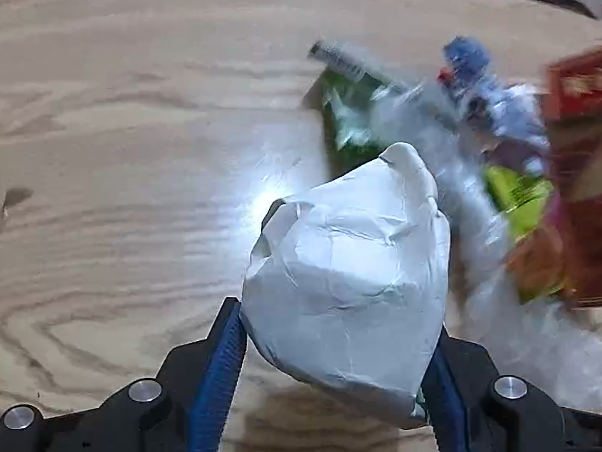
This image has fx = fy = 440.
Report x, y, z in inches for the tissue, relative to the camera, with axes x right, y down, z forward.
(0.2, 0.7, 3.9)

